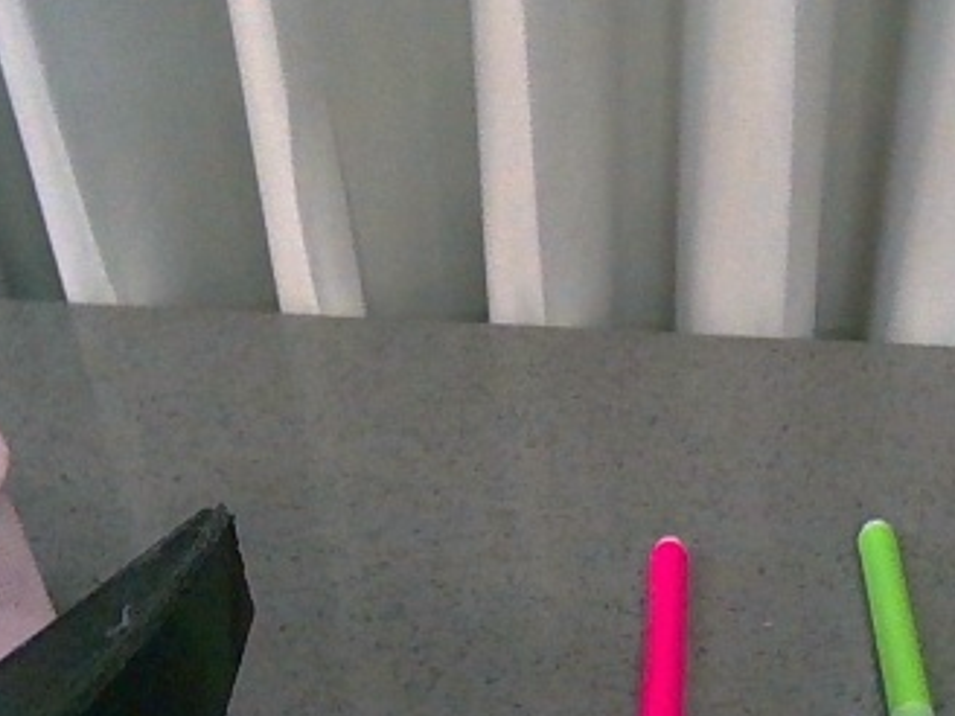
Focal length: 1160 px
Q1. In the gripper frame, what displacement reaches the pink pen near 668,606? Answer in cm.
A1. Right by 2 cm, down by 26 cm, forward by 25 cm

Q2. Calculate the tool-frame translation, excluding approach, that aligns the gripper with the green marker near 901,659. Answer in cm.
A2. Right by 10 cm, down by 26 cm

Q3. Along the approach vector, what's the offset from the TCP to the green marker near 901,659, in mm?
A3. 225 mm

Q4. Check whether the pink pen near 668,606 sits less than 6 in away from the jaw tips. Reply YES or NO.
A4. NO

